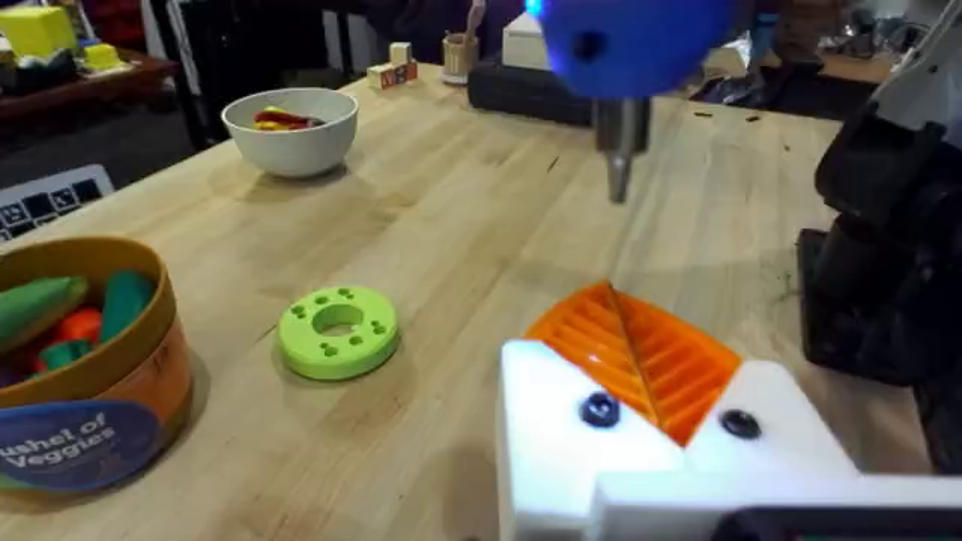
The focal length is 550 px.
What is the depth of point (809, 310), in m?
0.44
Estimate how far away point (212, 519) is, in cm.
30.0
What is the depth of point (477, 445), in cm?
34.3
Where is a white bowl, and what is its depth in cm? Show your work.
Position in the image: (302, 152)
Edges: (230, 132), (355, 132)
Apparent span = 355 - 230 = 125 px
Physical span ≈ 13.1 cm
Distance from the camera = focal length × physical span / apparent span = 550 × 13.1 / 125 = 57.6 cm
